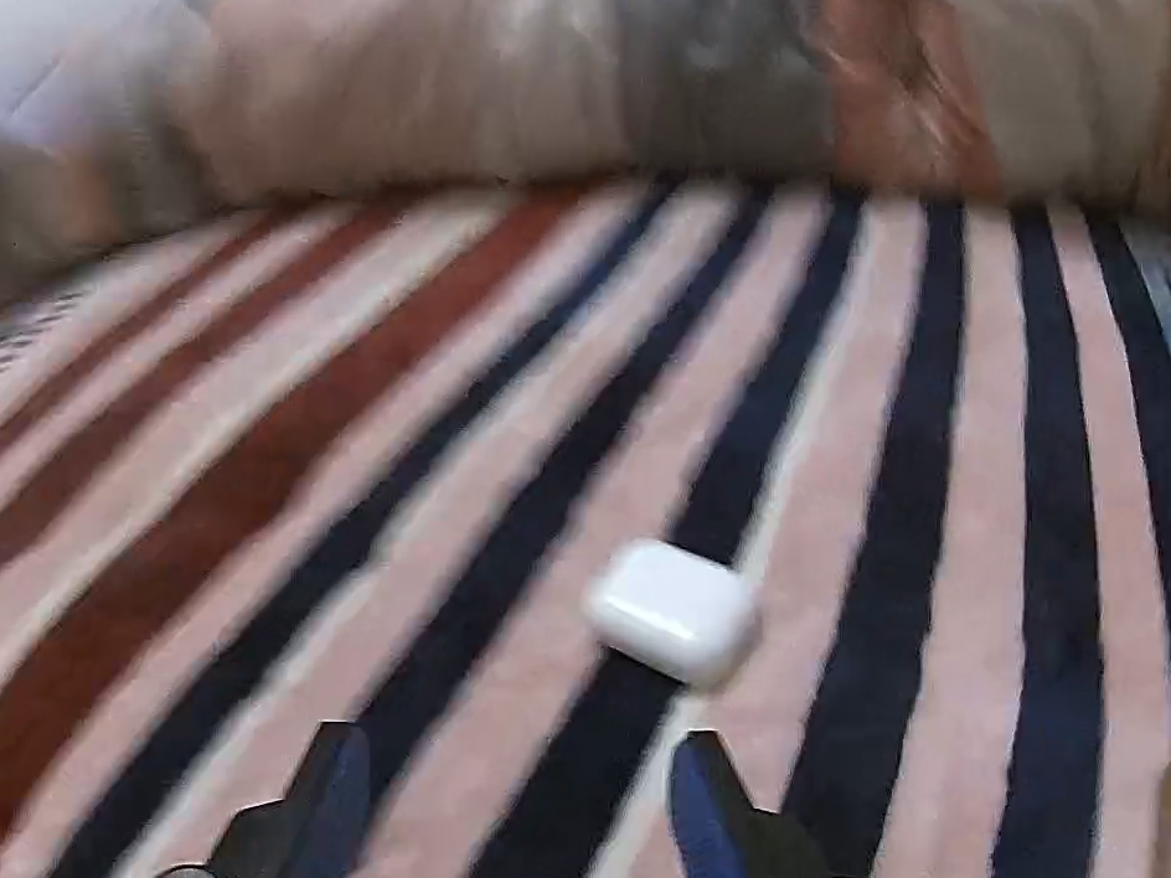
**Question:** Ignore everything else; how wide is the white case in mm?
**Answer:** Approximately 55 millimeters.

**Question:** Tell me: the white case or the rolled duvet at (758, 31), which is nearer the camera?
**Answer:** The white case.

